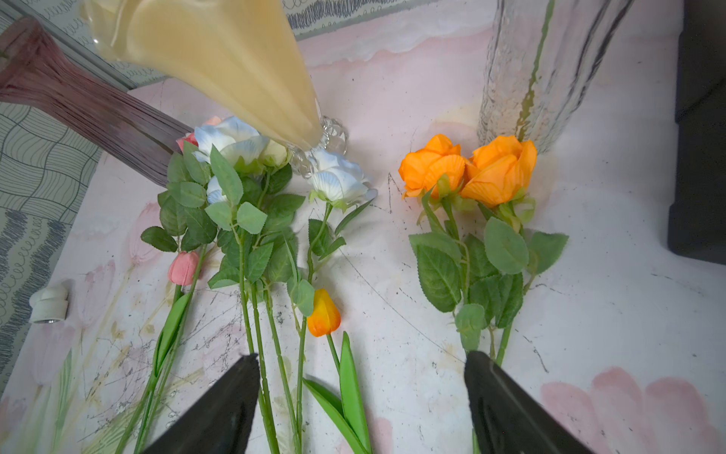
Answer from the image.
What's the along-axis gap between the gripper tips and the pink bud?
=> 214 millimetres
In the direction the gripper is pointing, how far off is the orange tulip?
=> 133 millimetres
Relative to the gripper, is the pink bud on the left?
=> yes
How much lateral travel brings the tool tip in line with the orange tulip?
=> left: 39 millimetres
